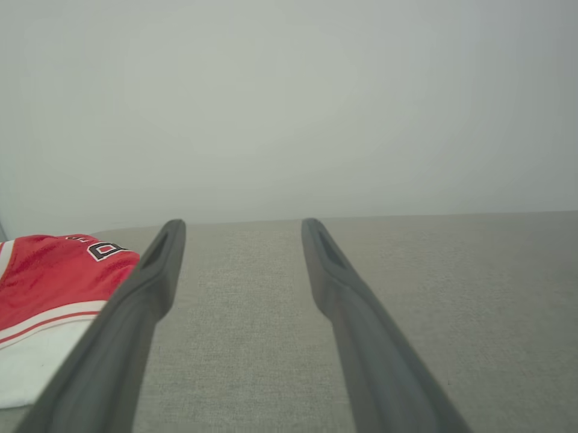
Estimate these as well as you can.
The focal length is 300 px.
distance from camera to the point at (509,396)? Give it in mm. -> 236
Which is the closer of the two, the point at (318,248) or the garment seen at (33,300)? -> point at (318,248)
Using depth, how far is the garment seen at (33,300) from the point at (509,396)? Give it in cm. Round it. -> 44
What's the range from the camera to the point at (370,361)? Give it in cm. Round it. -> 6
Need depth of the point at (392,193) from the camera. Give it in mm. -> 696
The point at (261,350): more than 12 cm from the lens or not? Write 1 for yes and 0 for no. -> 1
